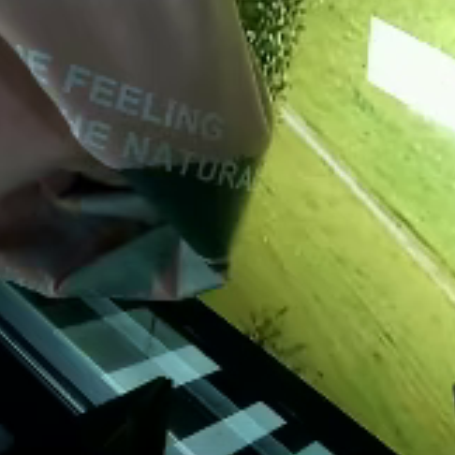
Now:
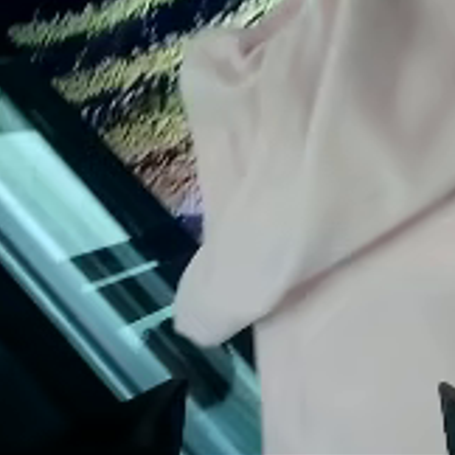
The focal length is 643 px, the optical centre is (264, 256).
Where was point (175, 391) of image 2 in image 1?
on the gripper
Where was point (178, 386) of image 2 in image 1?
on the gripper
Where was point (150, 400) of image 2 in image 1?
on the gripper
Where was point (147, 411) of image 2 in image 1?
on the gripper
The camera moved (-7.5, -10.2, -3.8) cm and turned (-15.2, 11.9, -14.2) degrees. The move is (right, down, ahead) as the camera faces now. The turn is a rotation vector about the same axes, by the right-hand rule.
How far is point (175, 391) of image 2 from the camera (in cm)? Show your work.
Match in image 1: it moves with the camera, so can't triangulate
Depth by eye ≈ 15.5 cm
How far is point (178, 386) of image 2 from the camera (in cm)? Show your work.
Match in image 1: it moves with the camera, so can't triangulate
Depth by eye ≈ 16.1 cm
